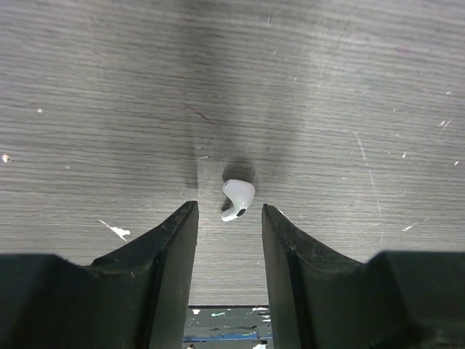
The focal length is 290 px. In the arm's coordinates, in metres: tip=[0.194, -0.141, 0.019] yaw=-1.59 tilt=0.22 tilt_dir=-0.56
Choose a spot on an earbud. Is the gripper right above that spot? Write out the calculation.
Earbud: pixel (240, 192)
Where the gripper would land: (227, 200)
Error right in the image ≈ 0.006 m
Error up in the image ≈ 0.007 m
Image right, in the arm's axes = (cos(yaw), sin(yaw)) = (cos(-1.59), sin(-1.59)) = (-0.019, -1.000)
Image up, in the arm's axes = (-sin(yaw), cos(yaw)) = (1.000, -0.019)
Move = error right × image right + error up × image up = 0.006 × (-0.019, -1.000) + 0.007 × (1.000, -0.019) = (0.007, -0.006) m
Goal = tip + move = (0.194, -0.141) + (0.007, -0.006) = (0.201, -0.147) m
Distance to move = √(0.007² + (-0.006)²) = 0.009 m
Lined up (within 0.02 m)? 0.009 < 0.02, so yes
